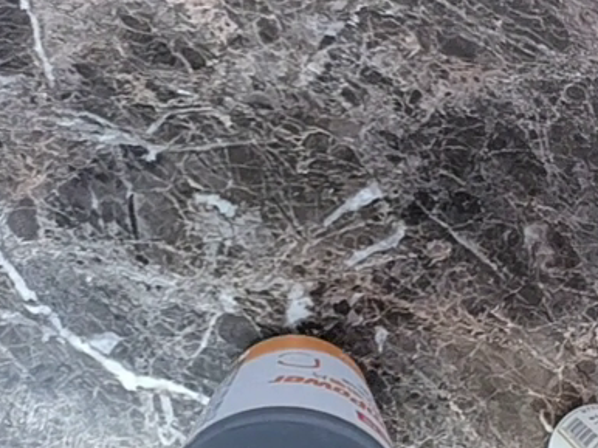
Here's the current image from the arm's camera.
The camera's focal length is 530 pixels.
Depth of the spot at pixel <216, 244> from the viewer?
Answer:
18.7 cm
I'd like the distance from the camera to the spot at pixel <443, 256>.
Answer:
18.0 cm
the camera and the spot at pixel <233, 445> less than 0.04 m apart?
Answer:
no
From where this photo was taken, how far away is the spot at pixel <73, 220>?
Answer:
19.1 cm
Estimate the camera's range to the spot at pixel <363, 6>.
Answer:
18.5 cm
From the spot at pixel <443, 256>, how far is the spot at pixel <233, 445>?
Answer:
11.9 cm
